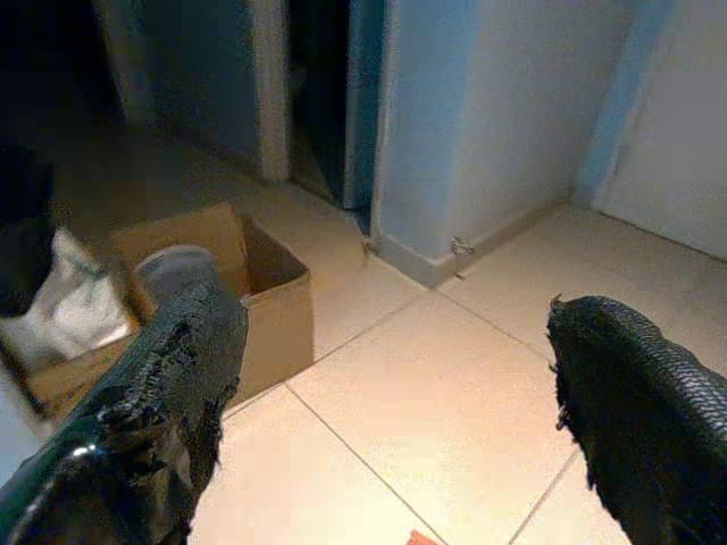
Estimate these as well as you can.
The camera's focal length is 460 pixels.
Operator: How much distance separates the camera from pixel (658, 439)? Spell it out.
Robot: sixty-eight millimetres
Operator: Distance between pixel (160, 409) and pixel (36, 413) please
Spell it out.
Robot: eight hundred fourteen millimetres
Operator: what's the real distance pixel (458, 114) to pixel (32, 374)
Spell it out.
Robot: nine hundred five millimetres
